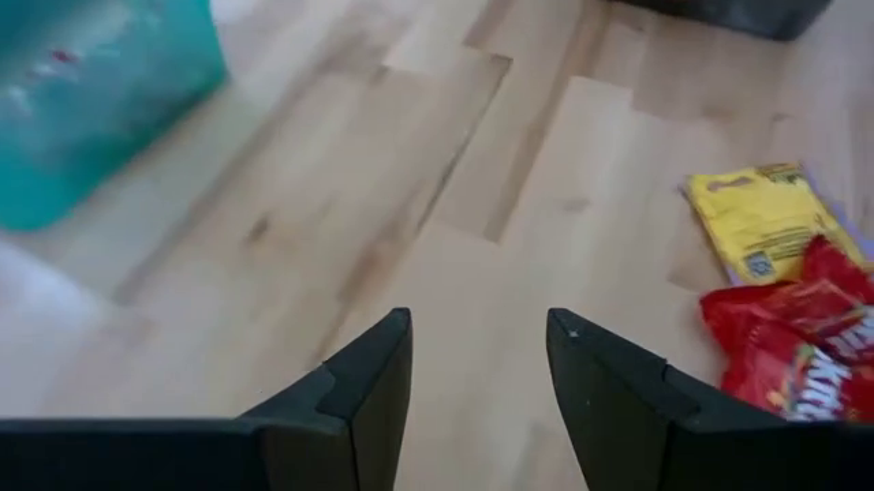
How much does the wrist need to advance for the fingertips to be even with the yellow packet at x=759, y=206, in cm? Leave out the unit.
13.0
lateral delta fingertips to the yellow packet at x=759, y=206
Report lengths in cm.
right by 15.9
